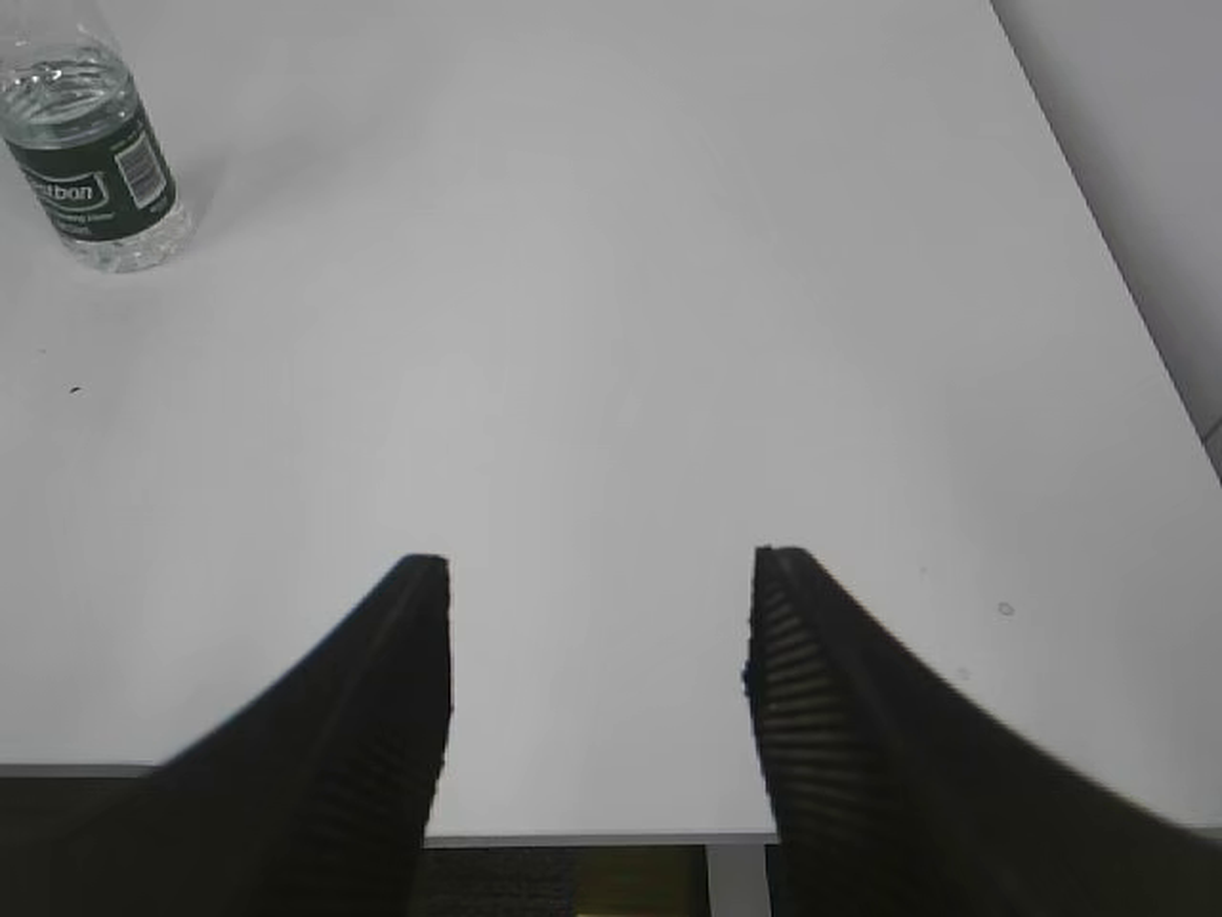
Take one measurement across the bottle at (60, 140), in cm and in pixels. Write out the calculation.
Actual size ~ 6.1 cm
Edges: (14, 161), (141, 104)
Apparent size = sqrt((141 - 14)**2 + (161 - 104)**2) = 139 px
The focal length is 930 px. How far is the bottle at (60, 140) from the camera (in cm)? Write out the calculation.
Depth = focal length * actual size / apparent size = 930 * 6.1 / 139 = 40.8 cm
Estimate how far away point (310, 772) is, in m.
0.072
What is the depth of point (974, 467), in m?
0.450
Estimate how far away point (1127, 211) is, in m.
0.579
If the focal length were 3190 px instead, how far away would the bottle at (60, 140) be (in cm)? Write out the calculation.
Depth = focal length * actual size / apparent size = 3190 * 6.1 / 139 = 140.0 cm
